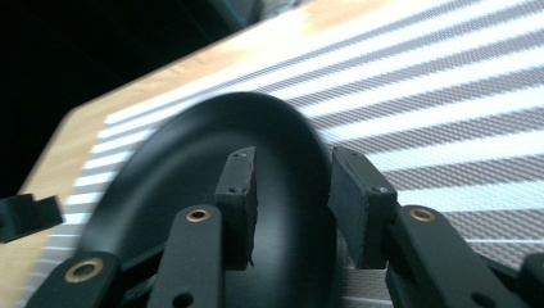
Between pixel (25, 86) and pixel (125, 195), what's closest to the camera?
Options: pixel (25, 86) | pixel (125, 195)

pixel (125, 195)

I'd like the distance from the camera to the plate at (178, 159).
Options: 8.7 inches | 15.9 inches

8.7 inches

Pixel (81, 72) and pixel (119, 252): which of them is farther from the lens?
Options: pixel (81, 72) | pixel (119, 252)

pixel (81, 72)

